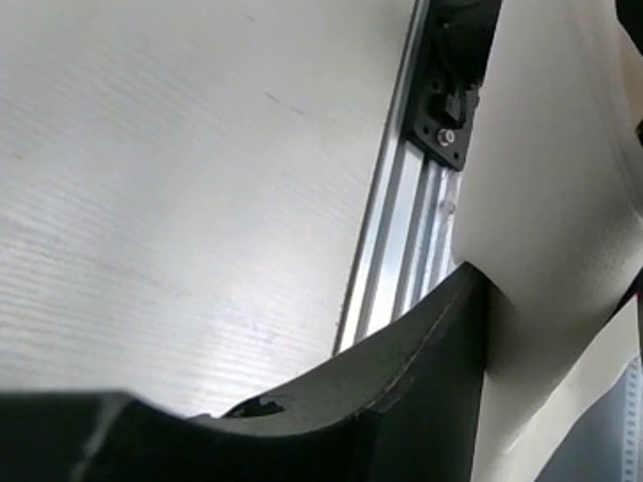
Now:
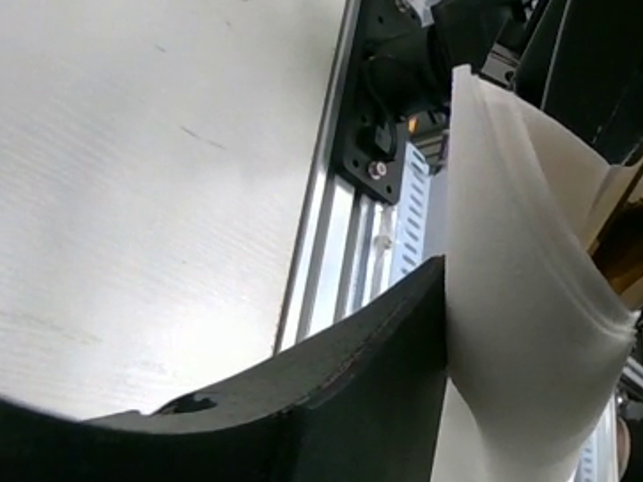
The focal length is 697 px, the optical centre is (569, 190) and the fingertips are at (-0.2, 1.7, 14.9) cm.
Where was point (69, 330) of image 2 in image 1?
[166, 284]
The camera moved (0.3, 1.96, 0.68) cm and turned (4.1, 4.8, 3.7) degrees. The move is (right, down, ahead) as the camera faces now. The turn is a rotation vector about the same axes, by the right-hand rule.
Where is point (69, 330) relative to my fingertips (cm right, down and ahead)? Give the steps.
Same point in image 1: (166, 284)
Lens distortion: small
Corrected for the turn = (166, 284) rotated by (-4.1, -4.8, -3.7) degrees = (87, 372)
Parallax in y = 372 - 330 = 42 px
Pixels from centre = 372 - 190 = 182 px
Depth = (focal length * move down - pixels from centre * move ahead) / parallax = (697 * 1.96 - 182 * 0.68) / 42 = (1366.12 - 123.76) / 42 = 1242.36 / 42 = 29.6 cm
Right of the camera ~ -21.6 cm
Down from the camera ~ 6.1 cm
From the fingertips = (right, down, depth) - fingertips = (-21.6, 6.1, 29.6) - (-0.2, 1.7, 14.9) = (-21.4, 4.4, 14.7) cm
Between the fingers? no
